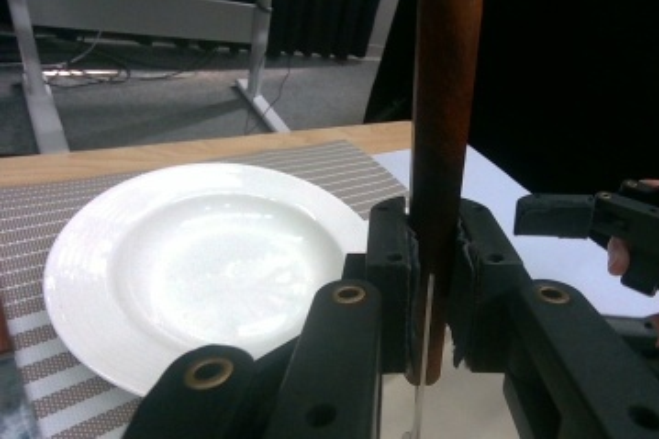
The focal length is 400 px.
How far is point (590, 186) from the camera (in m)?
0.841
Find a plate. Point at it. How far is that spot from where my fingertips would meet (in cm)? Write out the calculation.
Where the fingertips would meet: at (423, 245), depth ≈ 11.4 cm
Plate: at (193, 259), depth ≈ 29.2 cm
Ahead = object depth − fingertip depth = 29.2 − 11.4 = 17.8 cm
Right of the fingertips ≈ -15.3 cm
Down from the fingertips ≈ 2.2 cm
Straight-line distance = √(ahead² + right² + down²) = √(17.8² + (-15.3)² + 2.2²) = 23.6 cm
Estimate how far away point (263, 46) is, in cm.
164.5
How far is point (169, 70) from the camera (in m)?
1.785
